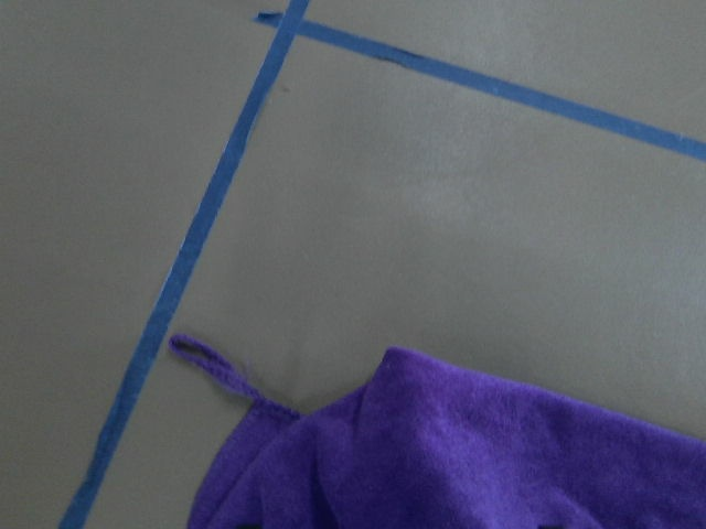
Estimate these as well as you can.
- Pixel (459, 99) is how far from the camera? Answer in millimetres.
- 262 mm.
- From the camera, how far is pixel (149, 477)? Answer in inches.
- 8.5 in.
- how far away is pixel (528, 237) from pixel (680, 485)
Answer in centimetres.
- 12.3 cm.
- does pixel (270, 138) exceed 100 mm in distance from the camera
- Yes.
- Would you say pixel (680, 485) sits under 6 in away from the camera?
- No.
